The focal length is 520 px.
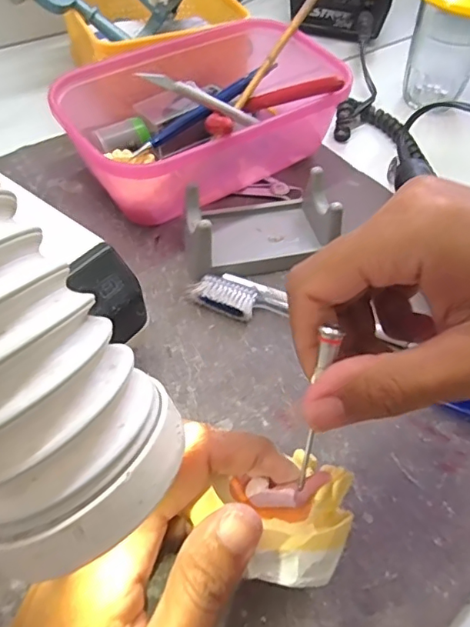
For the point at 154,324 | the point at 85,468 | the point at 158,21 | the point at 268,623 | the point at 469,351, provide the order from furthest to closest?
the point at 158,21 → the point at 154,324 → the point at 268,623 → the point at 469,351 → the point at 85,468

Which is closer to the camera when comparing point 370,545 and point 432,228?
point 432,228

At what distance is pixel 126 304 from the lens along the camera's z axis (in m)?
0.246

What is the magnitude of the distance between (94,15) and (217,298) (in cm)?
26.7

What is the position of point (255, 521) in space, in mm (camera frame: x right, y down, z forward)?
(7, 66, 170)

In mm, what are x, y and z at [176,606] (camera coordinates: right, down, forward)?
(-17, 87, 161)

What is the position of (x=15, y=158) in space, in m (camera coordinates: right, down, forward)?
(-0.158, -0.112, 0.377)

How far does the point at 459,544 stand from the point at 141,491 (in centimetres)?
16.9

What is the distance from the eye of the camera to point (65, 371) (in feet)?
0.421

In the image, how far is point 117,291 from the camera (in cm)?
24.3

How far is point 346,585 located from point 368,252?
5.85 inches

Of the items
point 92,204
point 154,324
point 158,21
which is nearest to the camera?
point 154,324

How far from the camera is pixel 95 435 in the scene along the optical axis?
0.445 ft

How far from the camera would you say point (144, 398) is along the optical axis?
15.0 cm

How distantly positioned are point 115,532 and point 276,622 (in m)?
0.116

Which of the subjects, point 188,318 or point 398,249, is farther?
point 188,318

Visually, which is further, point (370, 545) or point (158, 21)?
point (158, 21)

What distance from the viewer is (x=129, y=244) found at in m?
0.335

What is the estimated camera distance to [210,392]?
27.6 centimetres

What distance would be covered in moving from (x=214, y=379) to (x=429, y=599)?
0.457 ft

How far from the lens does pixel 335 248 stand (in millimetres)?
165

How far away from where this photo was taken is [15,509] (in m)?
0.131

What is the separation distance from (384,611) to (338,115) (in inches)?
13.89
